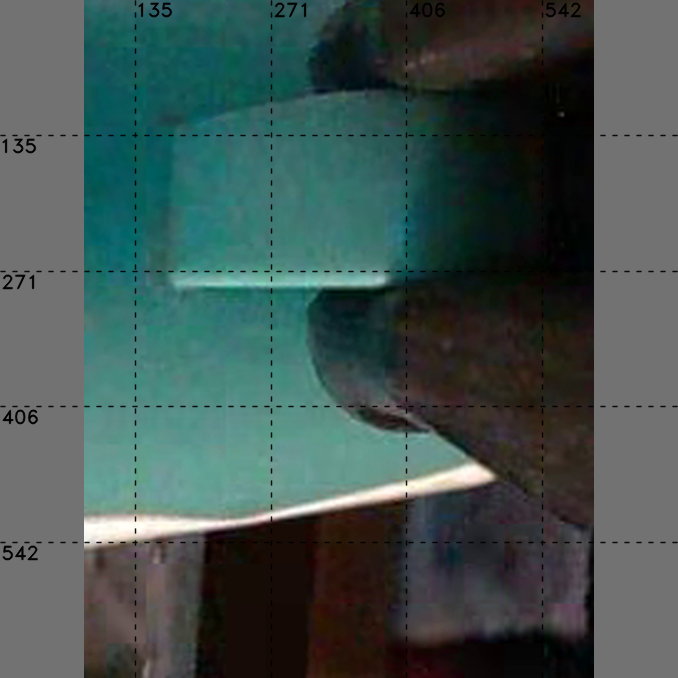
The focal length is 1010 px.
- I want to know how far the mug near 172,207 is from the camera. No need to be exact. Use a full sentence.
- The distance from the camera to the mug near 172,207 is 0.09m.
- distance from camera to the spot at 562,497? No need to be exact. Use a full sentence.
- Looking through the camera, the spot at 562,497 is about 0.06m away.
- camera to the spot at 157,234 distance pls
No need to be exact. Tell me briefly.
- The spot at 157,234 appears at a camera distance of 0.09m.
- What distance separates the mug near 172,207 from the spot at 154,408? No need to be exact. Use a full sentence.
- Taking depth into account, the mug near 172,207 and the spot at 154,408 are 0.02m apart.
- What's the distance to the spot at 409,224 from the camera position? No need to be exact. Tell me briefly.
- Measured from the camera, the spot at 409,224 is 0.07m away.
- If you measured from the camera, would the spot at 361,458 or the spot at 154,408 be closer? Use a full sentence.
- Of the two, the spot at 361,458 and the spot at 154,408, the one nearest the camera is the spot at 154,408.
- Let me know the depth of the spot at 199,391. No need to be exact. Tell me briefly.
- From the lens, the spot at 199,391 is about 0.10m away.
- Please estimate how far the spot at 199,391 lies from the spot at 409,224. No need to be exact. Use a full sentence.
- The straight-line distance between the spot at 199,391 and the spot at 409,224 is 0.03m.
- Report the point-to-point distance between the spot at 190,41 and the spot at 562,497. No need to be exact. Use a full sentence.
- Measured in 3D, the distance from the spot at 190,41 to the spot at 562,497 is 0.06m.
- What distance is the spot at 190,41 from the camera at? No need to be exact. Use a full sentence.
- The distance between the lens and the spot at 190,41 is 0.10m.
